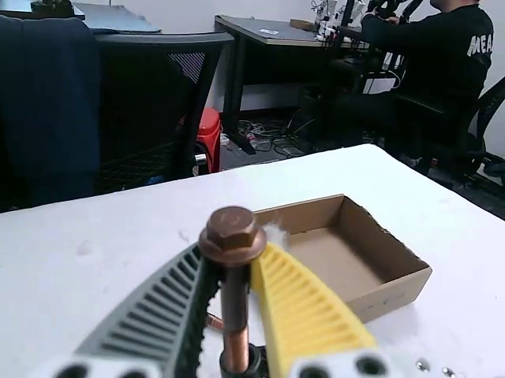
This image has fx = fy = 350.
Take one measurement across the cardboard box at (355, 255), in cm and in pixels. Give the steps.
Real span ≈ 15.9 cm
Endpoints: (299, 202), (406, 303)
Span in pixels = sqrt((406 - 299)^2 + (303 - 202)^2) = 147 px
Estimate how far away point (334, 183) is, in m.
0.596
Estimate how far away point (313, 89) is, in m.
2.377
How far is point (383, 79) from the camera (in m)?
2.016
